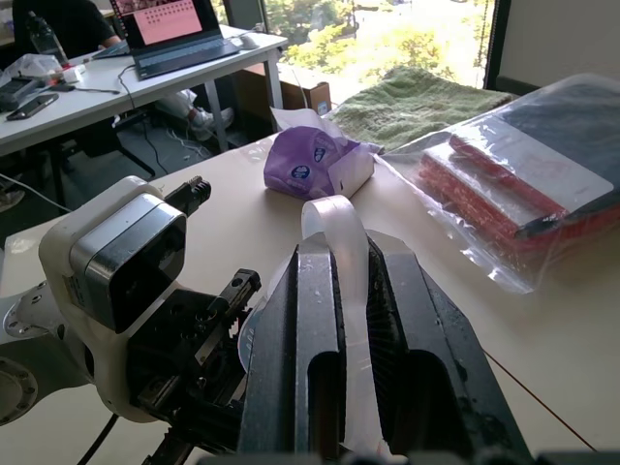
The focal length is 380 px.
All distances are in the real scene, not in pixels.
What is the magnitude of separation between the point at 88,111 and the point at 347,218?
3.983 feet

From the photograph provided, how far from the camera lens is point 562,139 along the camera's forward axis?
1.337 ft

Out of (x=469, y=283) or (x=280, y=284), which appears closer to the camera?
(x=280, y=284)

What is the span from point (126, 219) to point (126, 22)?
1496 mm

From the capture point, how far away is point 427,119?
61.3cm

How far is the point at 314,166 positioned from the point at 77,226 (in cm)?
36.9

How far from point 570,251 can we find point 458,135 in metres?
0.171

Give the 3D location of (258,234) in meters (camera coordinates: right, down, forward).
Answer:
(-0.057, 0.003, 0.465)

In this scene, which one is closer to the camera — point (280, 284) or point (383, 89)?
point (280, 284)

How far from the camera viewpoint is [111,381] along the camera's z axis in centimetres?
15.7

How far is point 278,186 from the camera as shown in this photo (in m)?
0.516

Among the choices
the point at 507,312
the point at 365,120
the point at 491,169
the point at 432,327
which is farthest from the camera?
the point at 365,120

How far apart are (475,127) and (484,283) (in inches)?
7.62

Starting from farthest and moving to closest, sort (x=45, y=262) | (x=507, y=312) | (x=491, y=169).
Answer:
(x=491, y=169), (x=507, y=312), (x=45, y=262)

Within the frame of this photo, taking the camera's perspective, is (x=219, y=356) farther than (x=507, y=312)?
No

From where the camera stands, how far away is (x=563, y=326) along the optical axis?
0.317m

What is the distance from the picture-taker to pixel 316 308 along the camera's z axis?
0.069 m

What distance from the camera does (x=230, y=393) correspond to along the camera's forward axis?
17.9 centimetres

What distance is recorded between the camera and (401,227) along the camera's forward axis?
1.442ft

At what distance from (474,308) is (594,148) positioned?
0.217m

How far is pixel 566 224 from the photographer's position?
0.347 meters

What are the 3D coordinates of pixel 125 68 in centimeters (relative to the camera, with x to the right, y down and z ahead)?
(-63.1, -57.6, 133.2)

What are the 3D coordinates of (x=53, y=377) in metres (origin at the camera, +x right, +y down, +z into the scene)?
(-0.135, 0.078, 0.203)
